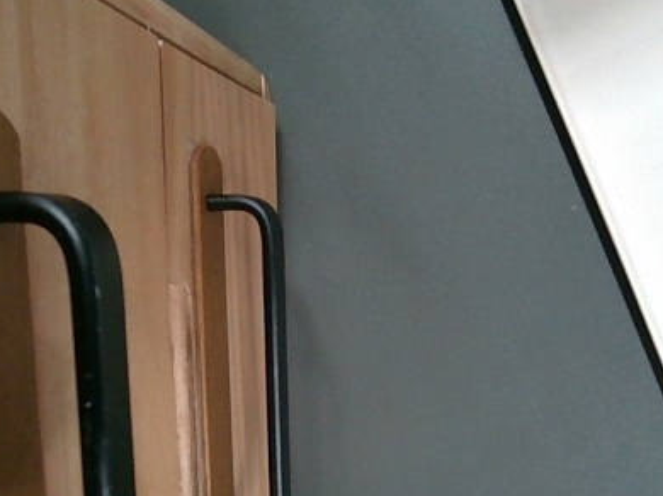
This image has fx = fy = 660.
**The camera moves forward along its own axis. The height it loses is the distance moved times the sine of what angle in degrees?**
78°.

